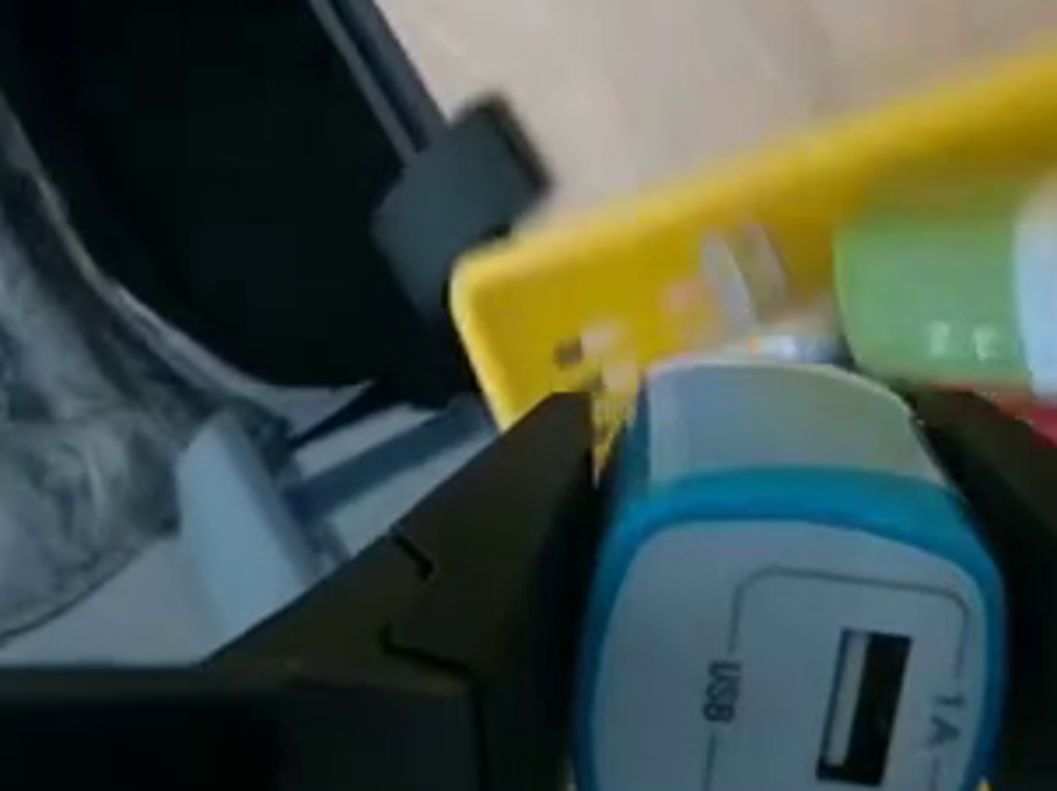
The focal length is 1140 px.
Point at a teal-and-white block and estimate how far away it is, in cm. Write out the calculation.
Position in the image: (789, 624)
Opposite edges: (586, 614), (1002, 614)
Apparent size = 1002 - 586 = 416 px
Real size ≈ 2.8 cm
Distance = focal length * real size / apparent size = 1140 * 2.8 / 416 = 7.7 cm
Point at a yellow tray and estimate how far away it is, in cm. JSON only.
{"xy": [568, 327], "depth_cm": 18.7}
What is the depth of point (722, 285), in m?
0.185
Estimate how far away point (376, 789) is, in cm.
4.5
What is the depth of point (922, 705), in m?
0.076
